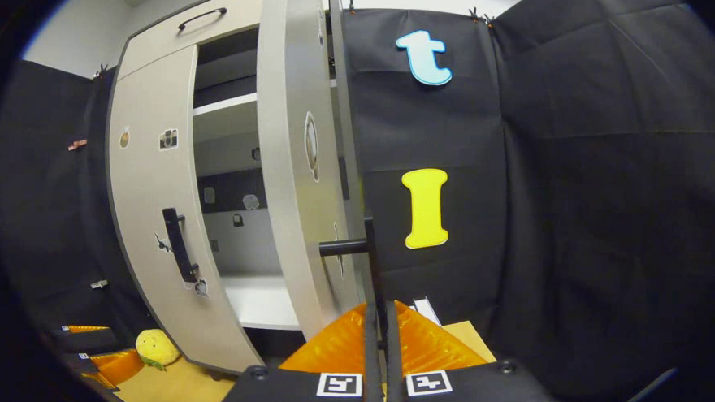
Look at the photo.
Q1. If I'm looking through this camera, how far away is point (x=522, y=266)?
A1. 0.818 metres

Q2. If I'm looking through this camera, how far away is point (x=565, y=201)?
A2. 0.613 metres

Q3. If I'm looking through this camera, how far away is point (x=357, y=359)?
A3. 0.083 metres

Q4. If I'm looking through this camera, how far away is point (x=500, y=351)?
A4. 0.877 metres

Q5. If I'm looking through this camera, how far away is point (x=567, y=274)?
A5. 0.607 metres

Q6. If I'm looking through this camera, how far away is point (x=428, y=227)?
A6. 0.877 metres

